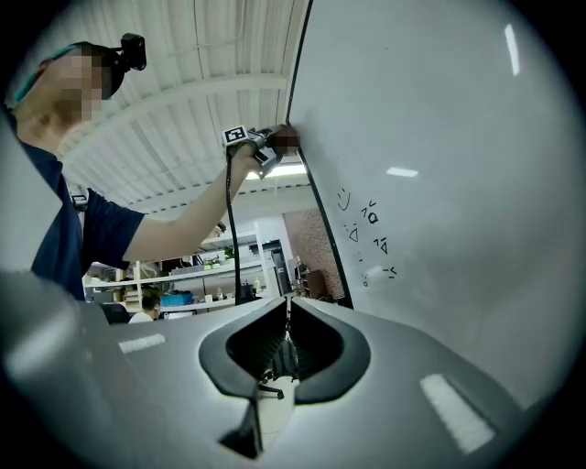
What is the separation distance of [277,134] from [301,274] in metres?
5.12

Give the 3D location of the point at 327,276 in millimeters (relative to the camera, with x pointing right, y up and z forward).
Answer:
(1194, -1267, 3929)

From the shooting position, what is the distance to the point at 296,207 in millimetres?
3035

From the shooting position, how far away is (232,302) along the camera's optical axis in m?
1.58

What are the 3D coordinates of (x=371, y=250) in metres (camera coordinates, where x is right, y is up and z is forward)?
(0.130, -0.026, 0.194)

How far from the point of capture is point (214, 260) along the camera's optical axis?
178.8cm

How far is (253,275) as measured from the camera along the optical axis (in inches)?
102.29

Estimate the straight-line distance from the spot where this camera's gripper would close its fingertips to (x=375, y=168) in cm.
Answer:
19.9

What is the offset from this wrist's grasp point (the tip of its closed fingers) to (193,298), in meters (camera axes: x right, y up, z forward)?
(-1.380, -0.905, 1.608)

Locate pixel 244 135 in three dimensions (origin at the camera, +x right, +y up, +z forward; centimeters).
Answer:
(-11.3, 26.5, 31.7)

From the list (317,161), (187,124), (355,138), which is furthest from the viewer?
(187,124)

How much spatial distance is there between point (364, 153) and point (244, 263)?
1823 millimetres

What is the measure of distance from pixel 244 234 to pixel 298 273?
13.068ft

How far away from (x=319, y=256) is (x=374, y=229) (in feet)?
13.80

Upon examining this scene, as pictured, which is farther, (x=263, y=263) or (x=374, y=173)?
(x=263, y=263)

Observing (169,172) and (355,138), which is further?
(169,172)

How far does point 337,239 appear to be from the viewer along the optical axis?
278 mm

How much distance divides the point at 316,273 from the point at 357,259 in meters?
4.31

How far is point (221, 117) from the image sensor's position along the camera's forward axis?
3.954 feet

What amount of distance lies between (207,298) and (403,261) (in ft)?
6.63

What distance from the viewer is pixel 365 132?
156 millimetres

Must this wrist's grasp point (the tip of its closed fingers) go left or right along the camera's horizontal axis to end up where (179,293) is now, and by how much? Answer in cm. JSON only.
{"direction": "left", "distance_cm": 153.2}

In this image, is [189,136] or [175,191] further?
[175,191]

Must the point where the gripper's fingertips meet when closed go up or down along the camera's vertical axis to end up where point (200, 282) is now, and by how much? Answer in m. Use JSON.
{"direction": "down", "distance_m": 0.989}

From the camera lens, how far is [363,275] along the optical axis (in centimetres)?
21.5

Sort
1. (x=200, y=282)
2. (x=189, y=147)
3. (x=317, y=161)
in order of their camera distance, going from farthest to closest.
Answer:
(x=200, y=282)
(x=189, y=147)
(x=317, y=161)

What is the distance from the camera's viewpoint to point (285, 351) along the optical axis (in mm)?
1298
